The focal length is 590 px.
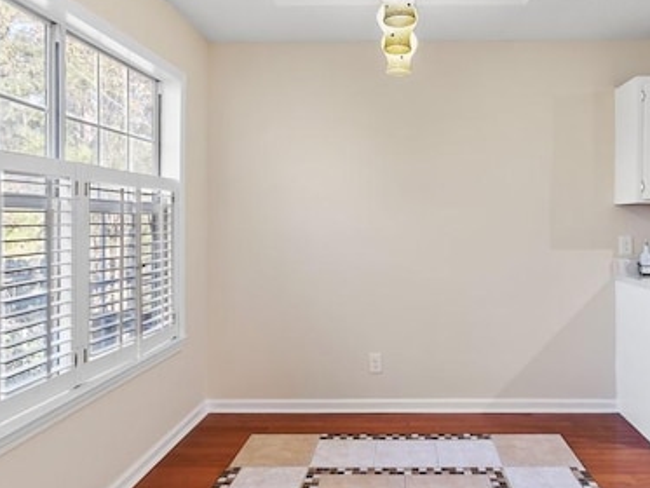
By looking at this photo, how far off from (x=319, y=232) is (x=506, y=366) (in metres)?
1.55

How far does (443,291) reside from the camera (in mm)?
3900

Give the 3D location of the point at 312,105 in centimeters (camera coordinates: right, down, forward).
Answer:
(-7, -93, 398)

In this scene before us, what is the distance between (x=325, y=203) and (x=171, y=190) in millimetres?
996

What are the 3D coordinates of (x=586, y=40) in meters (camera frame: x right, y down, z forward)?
(1.74, -1.35, 3.69)

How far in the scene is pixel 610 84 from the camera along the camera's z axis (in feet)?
12.1

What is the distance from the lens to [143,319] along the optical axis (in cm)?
319

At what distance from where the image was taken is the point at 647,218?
12.1 feet

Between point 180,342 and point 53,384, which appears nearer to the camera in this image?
point 53,384

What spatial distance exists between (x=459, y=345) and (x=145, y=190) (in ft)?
7.16

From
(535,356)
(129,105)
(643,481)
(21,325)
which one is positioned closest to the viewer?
(21,325)

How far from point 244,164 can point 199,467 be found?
1916 millimetres

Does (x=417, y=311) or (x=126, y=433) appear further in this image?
(x=417, y=311)

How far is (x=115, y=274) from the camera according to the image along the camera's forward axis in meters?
2.89

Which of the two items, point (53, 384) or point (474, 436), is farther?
point (474, 436)

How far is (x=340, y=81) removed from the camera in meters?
3.95

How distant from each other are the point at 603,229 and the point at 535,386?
1.15 meters

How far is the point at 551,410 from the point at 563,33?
2481 mm

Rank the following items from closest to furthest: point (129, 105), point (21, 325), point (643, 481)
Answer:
point (21, 325) → point (643, 481) → point (129, 105)

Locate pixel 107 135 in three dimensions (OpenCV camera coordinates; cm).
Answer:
(-103, -52, 297)

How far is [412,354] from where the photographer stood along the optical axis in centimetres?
394

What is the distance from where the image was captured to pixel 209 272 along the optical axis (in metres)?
4.14

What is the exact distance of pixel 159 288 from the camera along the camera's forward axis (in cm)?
337
